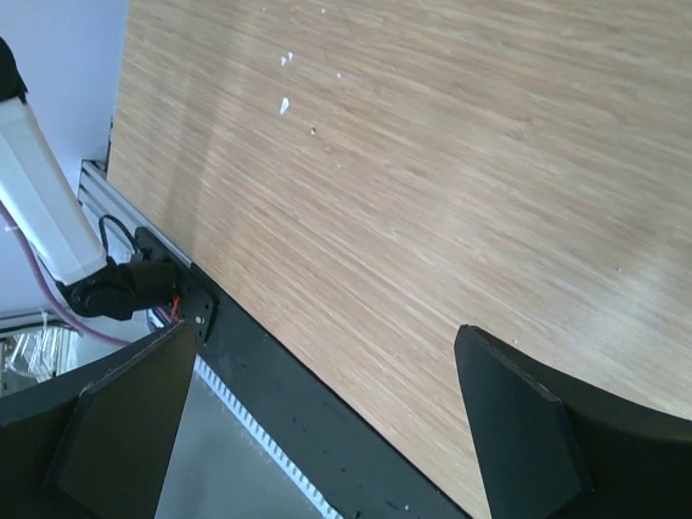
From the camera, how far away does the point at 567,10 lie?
29.5 cm

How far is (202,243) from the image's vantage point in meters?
0.571

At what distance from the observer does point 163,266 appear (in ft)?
1.926

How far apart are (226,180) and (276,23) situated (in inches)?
6.66

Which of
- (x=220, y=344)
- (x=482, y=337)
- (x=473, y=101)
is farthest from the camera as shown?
(x=220, y=344)

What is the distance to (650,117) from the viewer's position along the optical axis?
10.76 inches

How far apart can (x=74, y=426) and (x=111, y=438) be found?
0.014 metres

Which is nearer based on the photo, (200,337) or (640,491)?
(640,491)

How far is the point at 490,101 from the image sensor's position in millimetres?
330

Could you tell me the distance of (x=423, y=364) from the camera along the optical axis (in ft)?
1.269

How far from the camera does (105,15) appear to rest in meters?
0.680

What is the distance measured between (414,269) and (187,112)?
0.354 meters

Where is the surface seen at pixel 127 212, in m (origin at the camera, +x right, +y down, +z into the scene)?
(-0.320, -0.069, 0.686)

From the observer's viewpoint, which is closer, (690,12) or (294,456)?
(690,12)

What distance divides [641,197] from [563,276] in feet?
0.211

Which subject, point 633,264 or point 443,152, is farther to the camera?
point 443,152

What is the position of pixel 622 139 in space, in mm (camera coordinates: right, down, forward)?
(161, -70, 283)

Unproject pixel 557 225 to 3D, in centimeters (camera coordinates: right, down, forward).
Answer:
(13.6, -2.2, 31.0)

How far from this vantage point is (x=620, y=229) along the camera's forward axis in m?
0.287

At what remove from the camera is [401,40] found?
1.212 feet

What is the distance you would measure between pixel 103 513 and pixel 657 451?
0.091m

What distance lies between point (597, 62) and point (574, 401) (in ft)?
0.892

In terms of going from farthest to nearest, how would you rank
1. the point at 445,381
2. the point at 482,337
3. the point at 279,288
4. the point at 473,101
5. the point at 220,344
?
the point at 220,344 > the point at 279,288 > the point at 445,381 > the point at 473,101 > the point at 482,337
